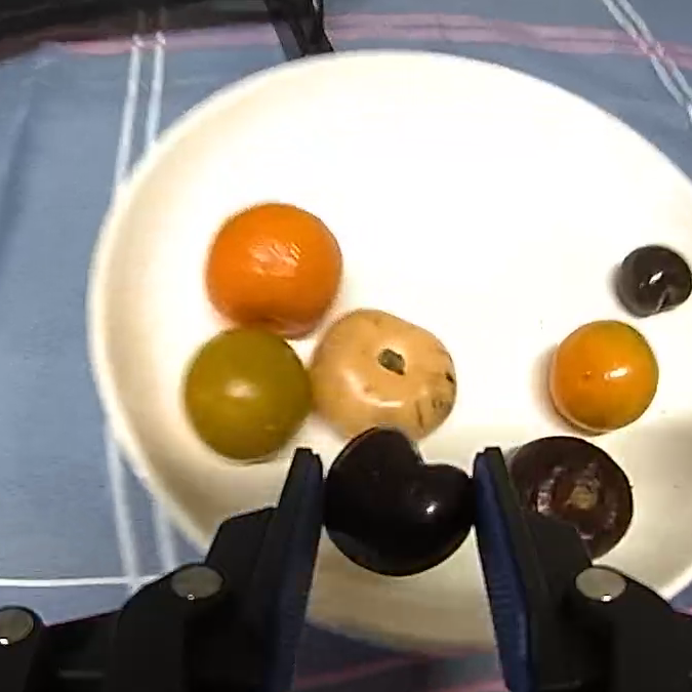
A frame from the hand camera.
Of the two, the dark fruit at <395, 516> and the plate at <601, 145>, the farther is the plate.
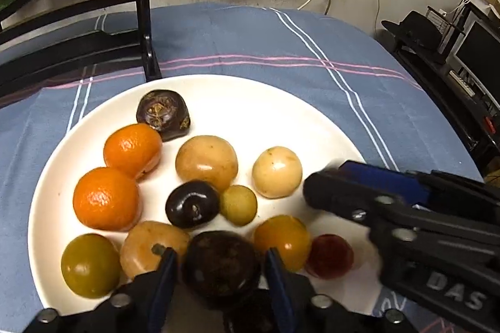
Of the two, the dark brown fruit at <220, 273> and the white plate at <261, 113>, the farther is the white plate.
